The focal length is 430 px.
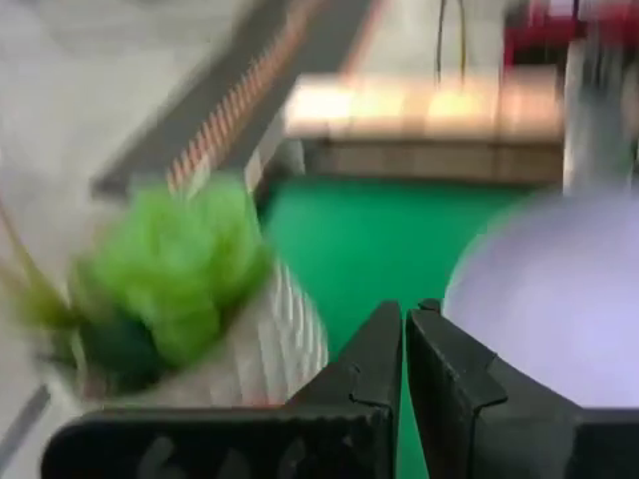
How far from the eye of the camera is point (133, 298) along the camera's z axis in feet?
0.637

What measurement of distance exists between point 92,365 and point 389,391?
7.03 inches

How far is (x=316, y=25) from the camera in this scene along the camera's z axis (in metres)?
2.482

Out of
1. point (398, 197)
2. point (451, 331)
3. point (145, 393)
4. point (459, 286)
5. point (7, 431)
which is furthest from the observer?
point (7, 431)

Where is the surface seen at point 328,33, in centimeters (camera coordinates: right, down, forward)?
(5.3, -113.3, 238.2)

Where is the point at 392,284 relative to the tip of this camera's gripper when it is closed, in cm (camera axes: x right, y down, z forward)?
(3.8, 1.6, 23.9)

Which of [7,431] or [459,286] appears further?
[7,431]

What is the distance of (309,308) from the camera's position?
276mm

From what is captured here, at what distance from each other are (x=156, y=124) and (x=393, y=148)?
2.284 meters

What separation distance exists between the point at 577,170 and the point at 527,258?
0.098 metres

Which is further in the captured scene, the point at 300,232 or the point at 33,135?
the point at 33,135

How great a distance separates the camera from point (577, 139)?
0.356m

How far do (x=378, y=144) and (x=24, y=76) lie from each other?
3.949m

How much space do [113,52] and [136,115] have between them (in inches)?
39.75

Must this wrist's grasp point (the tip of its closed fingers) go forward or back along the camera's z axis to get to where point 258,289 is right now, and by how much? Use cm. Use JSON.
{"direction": "forward", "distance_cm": 10.7}

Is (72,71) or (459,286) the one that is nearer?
(459,286)

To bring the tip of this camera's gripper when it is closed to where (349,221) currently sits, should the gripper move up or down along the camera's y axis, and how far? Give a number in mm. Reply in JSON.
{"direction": "up", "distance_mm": 37}

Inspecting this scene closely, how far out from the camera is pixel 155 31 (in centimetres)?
325.9

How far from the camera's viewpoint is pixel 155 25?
3.329 m

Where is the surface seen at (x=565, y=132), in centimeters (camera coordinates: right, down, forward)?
(22.4, -9.8, 37.1)

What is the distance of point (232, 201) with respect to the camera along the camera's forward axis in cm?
22.4

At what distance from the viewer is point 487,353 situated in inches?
2.84

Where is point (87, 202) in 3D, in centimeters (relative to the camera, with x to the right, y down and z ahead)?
(-111.3, -17.6, 219.6)

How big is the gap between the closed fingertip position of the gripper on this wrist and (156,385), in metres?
0.144

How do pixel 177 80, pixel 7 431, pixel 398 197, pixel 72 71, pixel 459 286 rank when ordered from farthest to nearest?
pixel 72 71 → pixel 177 80 → pixel 7 431 → pixel 398 197 → pixel 459 286

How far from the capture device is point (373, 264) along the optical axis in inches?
14.36

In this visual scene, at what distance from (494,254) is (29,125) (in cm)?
337.0
